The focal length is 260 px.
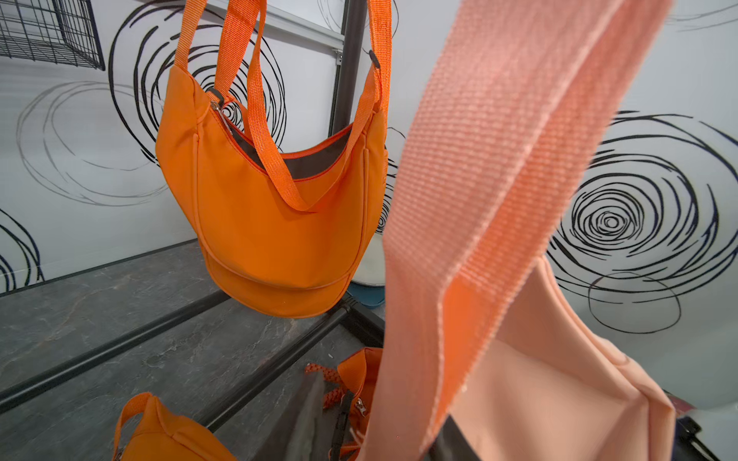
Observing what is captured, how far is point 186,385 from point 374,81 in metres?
0.408

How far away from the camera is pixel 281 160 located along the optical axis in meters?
0.336

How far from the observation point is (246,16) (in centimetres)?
25.9

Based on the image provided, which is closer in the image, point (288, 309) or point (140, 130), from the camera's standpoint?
point (288, 309)

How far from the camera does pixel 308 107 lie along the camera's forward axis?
68.4 centimetres

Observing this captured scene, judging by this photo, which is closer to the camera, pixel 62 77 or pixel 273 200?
pixel 273 200

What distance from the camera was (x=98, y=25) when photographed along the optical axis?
1.188 feet

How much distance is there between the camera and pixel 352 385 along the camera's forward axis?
29.9cm

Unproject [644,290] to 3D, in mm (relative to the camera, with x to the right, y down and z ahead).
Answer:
(488, 93, 451)

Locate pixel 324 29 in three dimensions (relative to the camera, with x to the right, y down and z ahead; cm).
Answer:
(-9.9, -45.0, 60.5)

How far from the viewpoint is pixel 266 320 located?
1.401 ft

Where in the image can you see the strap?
(479, 200)

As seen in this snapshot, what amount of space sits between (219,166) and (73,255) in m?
0.407

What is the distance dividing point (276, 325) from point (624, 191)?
0.621m

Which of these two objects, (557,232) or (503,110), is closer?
(503,110)

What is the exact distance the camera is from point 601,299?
0.492 m

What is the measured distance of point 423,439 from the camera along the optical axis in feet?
0.211

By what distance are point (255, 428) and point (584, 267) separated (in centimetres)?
60.3
